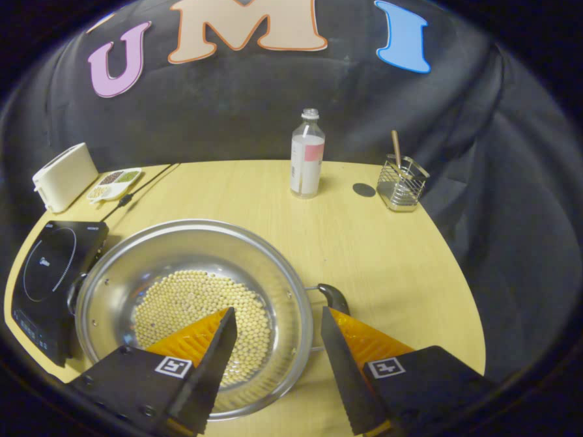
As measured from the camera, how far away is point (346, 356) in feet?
0.250

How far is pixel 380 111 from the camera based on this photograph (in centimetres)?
41.3

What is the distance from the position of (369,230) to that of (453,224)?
555 mm

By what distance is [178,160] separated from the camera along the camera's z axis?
52.8 centimetres

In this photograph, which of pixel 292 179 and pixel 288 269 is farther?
pixel 292 179

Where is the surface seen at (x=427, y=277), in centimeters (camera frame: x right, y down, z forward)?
(21.1, 10.0, 26.0)

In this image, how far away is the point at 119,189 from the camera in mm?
408

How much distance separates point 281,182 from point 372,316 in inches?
13.90

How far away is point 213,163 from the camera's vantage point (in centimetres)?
52.8

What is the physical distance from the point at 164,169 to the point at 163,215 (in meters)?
0.240

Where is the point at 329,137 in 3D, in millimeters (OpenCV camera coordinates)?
(98, -231, 483)

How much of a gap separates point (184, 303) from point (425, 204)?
753 millimetres

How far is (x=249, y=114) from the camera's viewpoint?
17.19 inches

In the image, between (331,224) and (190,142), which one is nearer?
(331,224)

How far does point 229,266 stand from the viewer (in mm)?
257

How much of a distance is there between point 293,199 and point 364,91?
1.118 ft

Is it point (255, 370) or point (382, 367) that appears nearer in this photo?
point (382, 367)

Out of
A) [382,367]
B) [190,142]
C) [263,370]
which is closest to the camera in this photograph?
[382,367]

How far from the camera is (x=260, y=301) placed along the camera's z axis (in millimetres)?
239

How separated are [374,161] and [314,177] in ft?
0.843

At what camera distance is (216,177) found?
0.473 meters

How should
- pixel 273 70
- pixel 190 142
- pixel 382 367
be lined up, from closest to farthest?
pixel 382 367, pixel 273 70, pixel 190 142

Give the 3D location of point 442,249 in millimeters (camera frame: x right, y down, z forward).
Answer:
(276, 60, 302)
